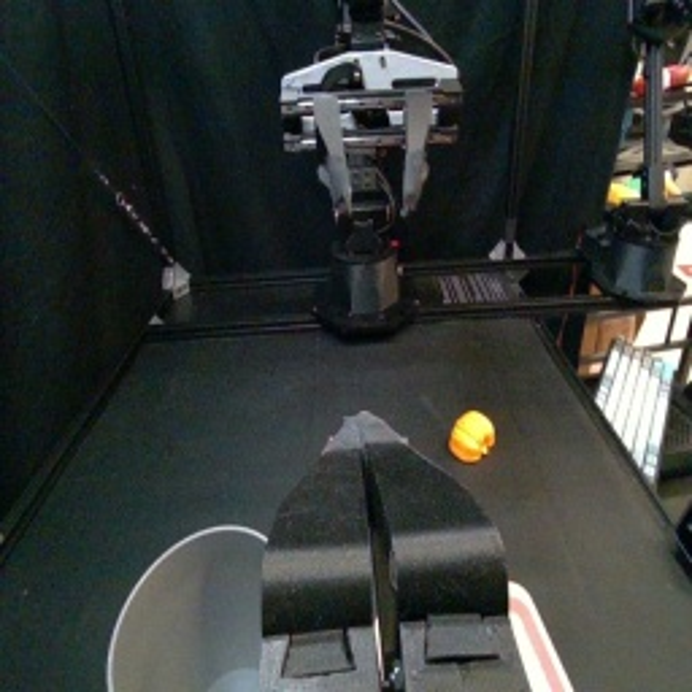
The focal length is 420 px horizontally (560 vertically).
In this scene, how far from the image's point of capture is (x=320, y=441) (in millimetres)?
578
